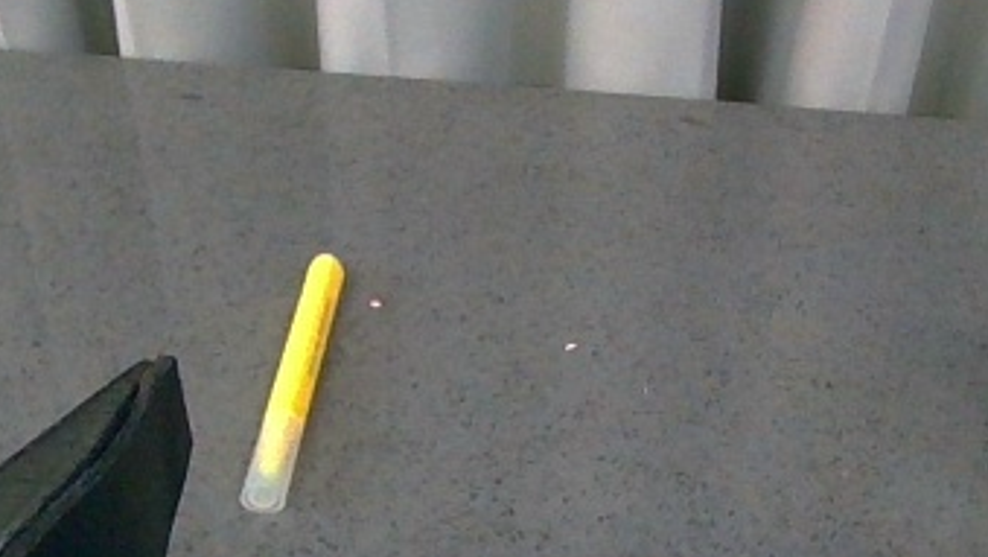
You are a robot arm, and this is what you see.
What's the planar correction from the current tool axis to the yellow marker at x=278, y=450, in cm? To face the yellow marker at x=278, y=450 head-on, the hand should translate 10.2 cm left and 23.0 cm down.
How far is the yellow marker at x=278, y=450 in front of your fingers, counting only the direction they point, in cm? Looking down the gripper's axis, the fingertips are behind the yellow marker at x=278, y=450 by 23.5 cm.
